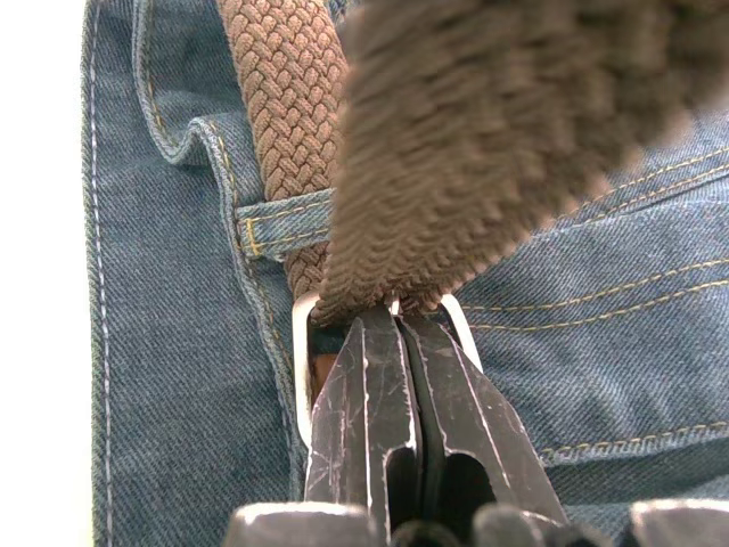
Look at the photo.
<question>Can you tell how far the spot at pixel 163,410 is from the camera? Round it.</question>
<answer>10 cm.</answer>
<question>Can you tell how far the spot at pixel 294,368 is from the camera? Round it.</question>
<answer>9 cm.</answer>
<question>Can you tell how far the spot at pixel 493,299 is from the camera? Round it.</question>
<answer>11 cm.</answer>
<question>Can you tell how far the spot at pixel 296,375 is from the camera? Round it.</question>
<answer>9 cm.</answer>
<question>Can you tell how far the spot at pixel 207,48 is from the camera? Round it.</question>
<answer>14 cm.</answer>
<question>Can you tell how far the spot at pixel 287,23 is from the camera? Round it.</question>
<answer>11 cm.</answer>
